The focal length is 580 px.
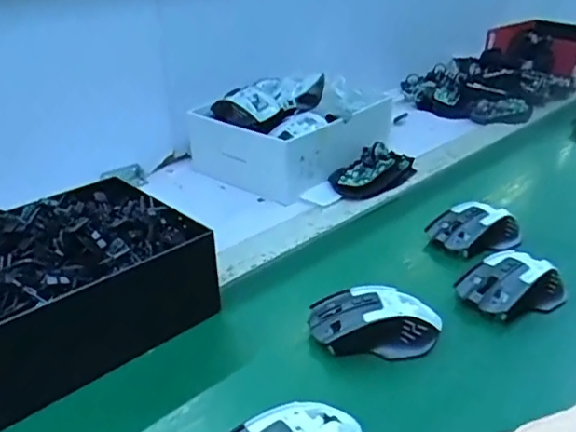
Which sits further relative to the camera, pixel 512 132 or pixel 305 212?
pixel 512 132

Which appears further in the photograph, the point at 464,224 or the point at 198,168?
the point at 198,168

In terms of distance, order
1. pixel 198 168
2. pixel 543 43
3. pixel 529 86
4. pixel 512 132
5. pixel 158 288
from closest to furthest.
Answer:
1. pixel 158 288
2. pixel 198 168
3. pixel 512 132
4. pixel 529 86
5. pixel 543 43

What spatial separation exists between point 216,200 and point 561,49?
78.4 cm

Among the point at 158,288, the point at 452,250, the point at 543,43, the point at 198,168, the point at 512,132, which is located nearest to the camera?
the point at 158,288

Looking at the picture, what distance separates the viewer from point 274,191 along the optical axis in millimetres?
757

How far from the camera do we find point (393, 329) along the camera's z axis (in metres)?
0.488

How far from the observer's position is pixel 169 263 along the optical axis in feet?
1.648

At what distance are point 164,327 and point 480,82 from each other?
792 mm

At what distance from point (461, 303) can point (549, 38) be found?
0.898 metres

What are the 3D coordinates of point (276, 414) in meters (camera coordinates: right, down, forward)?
(-0.008, 0.135, 0.396)

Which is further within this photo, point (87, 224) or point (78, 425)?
point (87, 224)

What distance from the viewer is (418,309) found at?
1.671 ft

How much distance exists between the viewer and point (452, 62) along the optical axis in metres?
1.331

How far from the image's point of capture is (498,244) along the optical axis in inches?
24.96

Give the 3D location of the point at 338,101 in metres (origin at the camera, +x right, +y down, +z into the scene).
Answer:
(0.076, -0.173, 0.877)

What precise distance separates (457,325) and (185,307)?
24.3cm

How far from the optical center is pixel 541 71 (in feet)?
3.611

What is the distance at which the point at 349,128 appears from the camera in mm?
827

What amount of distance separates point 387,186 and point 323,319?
0.319 m

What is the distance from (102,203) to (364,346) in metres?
0.274

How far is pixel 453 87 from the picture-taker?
1096 mm

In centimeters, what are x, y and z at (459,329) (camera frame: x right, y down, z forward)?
(15.1, 10.0, 51.5)
